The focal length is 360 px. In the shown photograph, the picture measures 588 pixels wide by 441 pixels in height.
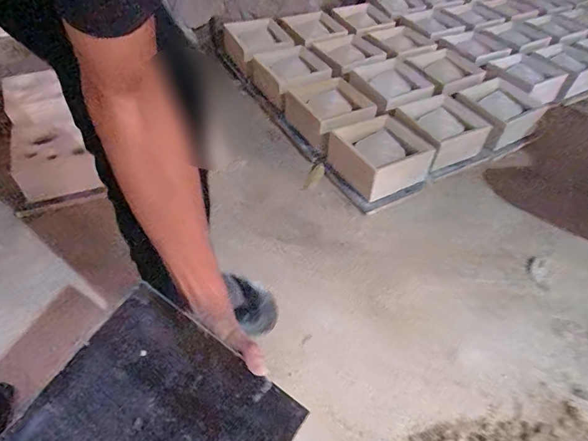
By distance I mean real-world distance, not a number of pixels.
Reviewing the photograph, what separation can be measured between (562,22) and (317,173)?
1583 mm

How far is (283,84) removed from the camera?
1122 millimetres

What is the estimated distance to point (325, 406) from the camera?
629 millimetres

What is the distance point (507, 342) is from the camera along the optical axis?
733mm

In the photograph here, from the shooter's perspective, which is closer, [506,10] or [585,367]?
[585,367]

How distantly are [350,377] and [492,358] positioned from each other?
11.66 inches

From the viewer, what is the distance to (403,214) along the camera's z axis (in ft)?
3.127

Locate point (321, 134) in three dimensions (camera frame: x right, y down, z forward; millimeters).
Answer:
(80, -240, 1015)

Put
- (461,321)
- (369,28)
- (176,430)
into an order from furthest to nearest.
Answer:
1. (369,28)
2. (461,321)
3. (176,430)

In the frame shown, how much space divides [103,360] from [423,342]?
0.585 metres

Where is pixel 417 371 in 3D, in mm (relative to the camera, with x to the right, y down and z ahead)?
(237, 290, 686)

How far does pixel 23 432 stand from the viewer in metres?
0.368

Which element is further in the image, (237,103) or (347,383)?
(237,103)

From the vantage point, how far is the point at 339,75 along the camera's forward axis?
116.9 cm

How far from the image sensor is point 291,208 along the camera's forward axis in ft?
3.162

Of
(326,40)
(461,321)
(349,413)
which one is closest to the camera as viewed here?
(349,413)

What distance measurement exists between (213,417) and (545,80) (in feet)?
4.578

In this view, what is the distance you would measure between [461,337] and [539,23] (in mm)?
1397

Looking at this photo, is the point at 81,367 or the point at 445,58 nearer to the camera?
the point at 81,367

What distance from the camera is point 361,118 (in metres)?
1.039

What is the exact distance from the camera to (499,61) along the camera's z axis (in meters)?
1.327

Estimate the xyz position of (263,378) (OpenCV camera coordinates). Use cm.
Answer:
(-3.2, 16.6, 38.6)

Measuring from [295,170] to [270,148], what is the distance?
0.436 feet
